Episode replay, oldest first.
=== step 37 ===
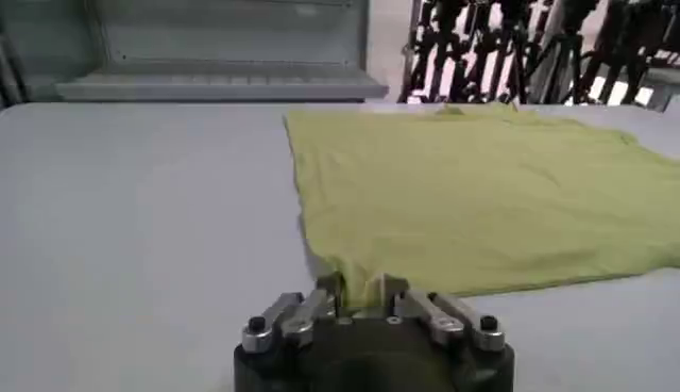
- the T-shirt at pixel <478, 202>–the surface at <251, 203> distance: 8.4 inches.
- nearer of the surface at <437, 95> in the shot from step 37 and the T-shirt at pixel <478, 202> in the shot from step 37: The T-shirt at pixel <478, 202> in the shot from step 37.
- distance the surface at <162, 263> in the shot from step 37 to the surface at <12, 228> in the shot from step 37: 5.0 inches.
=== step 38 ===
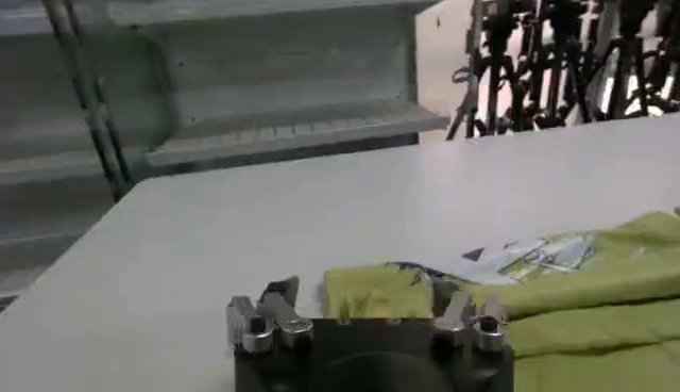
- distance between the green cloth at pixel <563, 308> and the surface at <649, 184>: 11.4 inches.
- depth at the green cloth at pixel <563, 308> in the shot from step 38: 9.7 inches.
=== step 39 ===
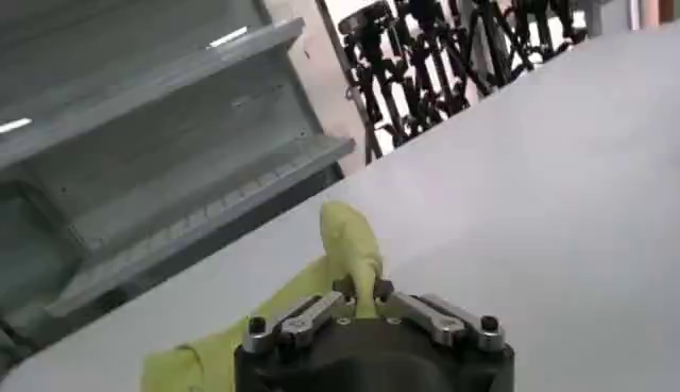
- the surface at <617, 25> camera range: 85.7 inches.
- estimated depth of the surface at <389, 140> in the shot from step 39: 56.2 inches.
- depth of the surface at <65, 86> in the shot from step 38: 47.3 inches.
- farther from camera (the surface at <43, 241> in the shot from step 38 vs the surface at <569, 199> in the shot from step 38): The surface at <43, 241> in the shot from step 38.
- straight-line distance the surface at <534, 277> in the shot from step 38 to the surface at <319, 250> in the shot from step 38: 7.3 inches.
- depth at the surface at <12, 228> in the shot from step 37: 10.2 inches.
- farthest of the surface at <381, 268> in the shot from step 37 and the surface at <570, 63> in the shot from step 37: The surface at <570, 63> in the shot from step 37.
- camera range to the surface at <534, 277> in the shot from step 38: 10.8 inches.
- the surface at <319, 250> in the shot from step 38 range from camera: 13.5 inches.
